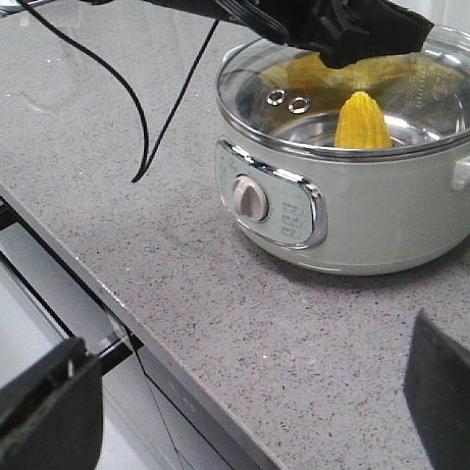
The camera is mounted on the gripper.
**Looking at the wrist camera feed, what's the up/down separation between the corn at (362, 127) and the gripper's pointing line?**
up: 0.2 centimetres

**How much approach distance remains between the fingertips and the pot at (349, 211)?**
25.0 centimetres

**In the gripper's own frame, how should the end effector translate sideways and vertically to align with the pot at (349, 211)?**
right: 7.4 centimetres, down: 4.3 centimetres

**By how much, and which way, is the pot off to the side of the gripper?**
right: 7.4 centimetres

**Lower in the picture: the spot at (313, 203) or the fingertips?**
the fingertips

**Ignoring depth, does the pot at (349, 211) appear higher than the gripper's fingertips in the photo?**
yes

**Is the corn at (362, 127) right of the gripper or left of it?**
right

